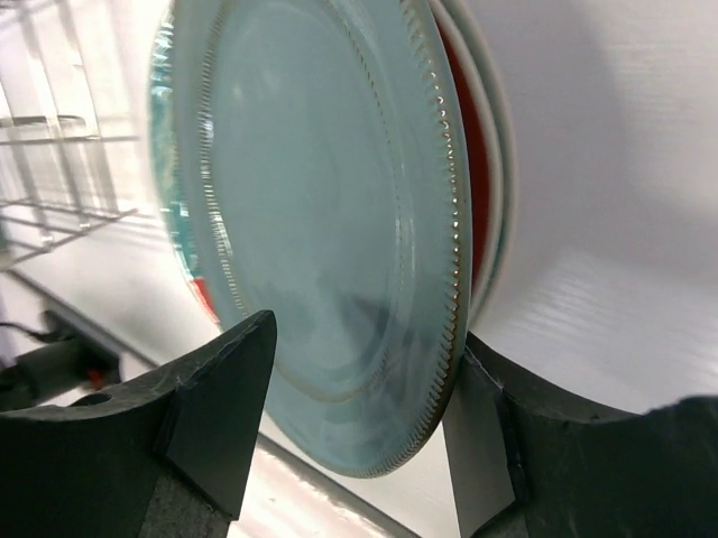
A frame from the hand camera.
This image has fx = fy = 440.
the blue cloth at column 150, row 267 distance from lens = Blue cloth not found
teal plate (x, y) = column 325, row 223
